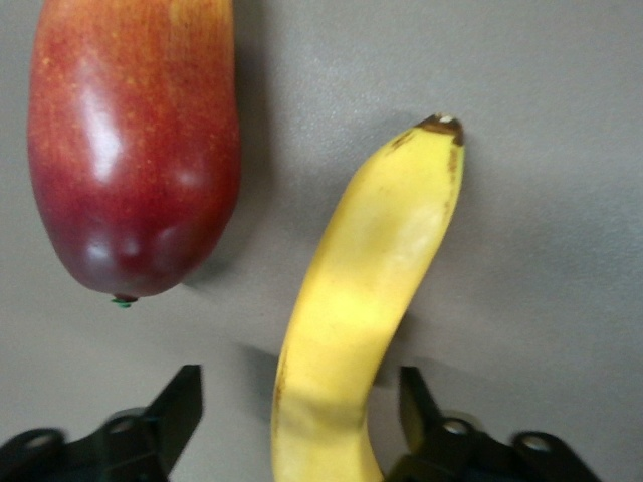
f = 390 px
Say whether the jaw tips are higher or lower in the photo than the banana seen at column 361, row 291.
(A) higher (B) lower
B
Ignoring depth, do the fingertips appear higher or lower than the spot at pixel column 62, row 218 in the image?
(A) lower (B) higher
A
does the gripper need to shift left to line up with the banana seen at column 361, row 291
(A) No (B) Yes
A
